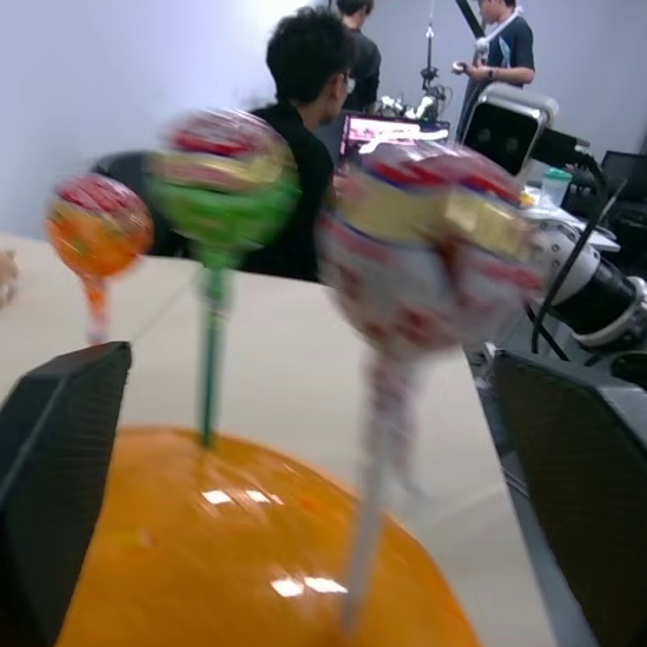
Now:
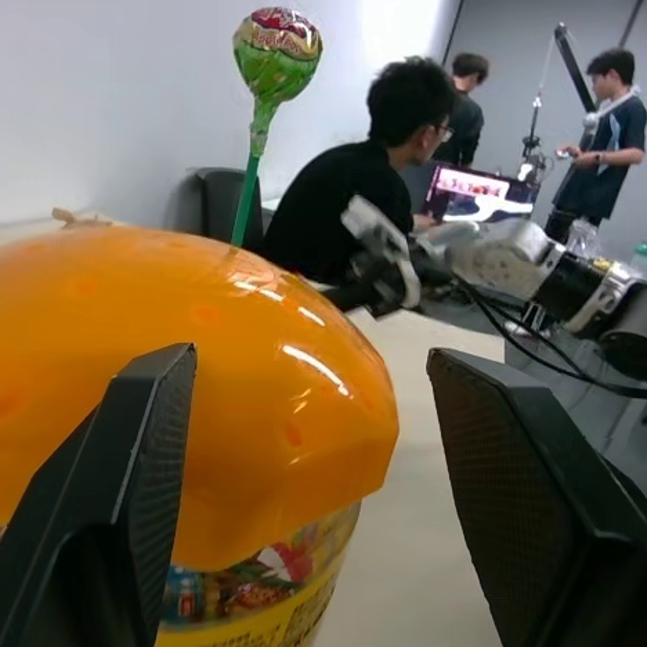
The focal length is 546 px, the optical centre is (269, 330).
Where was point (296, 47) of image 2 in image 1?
moved
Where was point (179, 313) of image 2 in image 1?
out of view
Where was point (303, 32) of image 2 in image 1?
moved
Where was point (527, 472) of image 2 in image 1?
on the gripper
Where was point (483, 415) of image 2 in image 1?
on the gripper
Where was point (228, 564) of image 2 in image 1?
out of view
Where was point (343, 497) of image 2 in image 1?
moved
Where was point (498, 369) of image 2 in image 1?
on the gripper
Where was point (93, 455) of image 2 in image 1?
on the gripper
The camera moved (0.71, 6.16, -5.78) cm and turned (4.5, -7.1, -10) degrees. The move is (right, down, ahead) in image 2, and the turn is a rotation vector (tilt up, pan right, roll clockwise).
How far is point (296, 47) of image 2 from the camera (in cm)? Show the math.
Same point in image 1: it moved, so can't triangulate
Estimated depth ≈ 26.3 cm
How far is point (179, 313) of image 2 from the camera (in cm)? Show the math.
Same point in image 1: out of view, so can't triangulate
Estimated depth ≈ 12.9 cm
